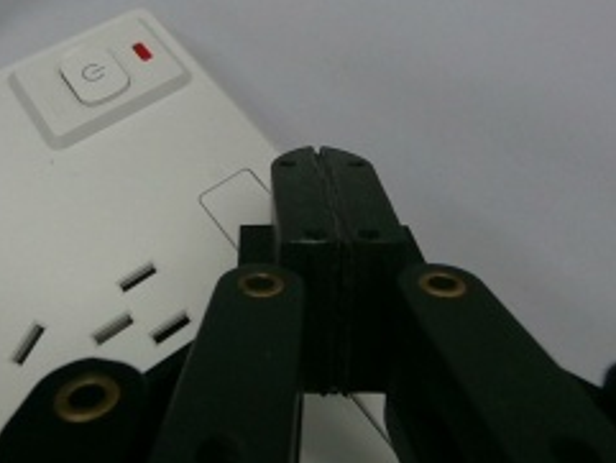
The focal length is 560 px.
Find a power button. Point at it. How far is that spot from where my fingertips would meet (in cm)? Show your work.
Where the fingertips would meet: at (311, 190), depth: about 11.2 cm
Power button: at (98, 78), depth: about 13.6 cm
Forward = object depth - fingertip depth = 13.6 - 11.2 = 2.4 cm
Right of the fingertips: about -5.0 cm
Down from the fingertips: about -2.6 cm
Straight-line distance = sqrt(forward^2 + right^2 + down^2) = sqrt(2.4^2 + (-5.0)^2 + (-2.6)^2) = 6.1 cm
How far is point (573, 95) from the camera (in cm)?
17.4
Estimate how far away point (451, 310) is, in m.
0.065
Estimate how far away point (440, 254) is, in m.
0.143
